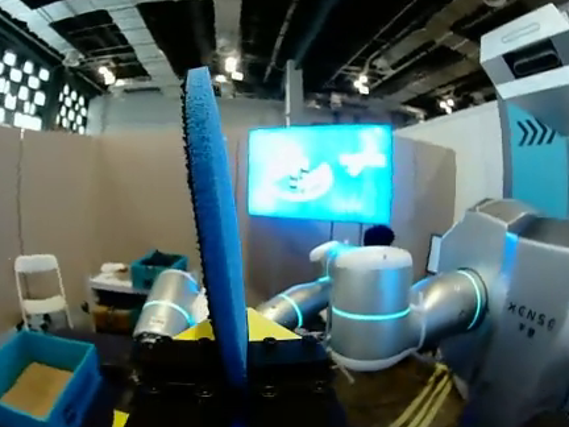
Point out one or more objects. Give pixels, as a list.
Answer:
- insole (217, 262)

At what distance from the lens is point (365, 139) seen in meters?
1.739

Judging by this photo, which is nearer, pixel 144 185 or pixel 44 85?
pixel 144 185

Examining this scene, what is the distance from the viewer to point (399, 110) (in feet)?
26.239

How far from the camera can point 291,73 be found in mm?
6583

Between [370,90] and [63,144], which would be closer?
[63,144]

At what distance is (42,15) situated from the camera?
2889 mm

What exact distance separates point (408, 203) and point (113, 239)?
2.807 meters

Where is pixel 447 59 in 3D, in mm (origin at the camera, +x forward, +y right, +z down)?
(5535, 4419, -3824)

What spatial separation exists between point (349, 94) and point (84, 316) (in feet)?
27.920

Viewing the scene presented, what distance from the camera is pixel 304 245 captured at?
7.256 ft

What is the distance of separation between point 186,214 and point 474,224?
7.468ft

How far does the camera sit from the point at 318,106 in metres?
7.997

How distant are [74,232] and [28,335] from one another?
6.436 ft

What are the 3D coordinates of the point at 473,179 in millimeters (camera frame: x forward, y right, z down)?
(2429, 2012, -320)

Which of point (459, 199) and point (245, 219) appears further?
point (459, 199)

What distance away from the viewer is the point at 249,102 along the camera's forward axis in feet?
25.346

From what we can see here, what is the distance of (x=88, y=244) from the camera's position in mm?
2294
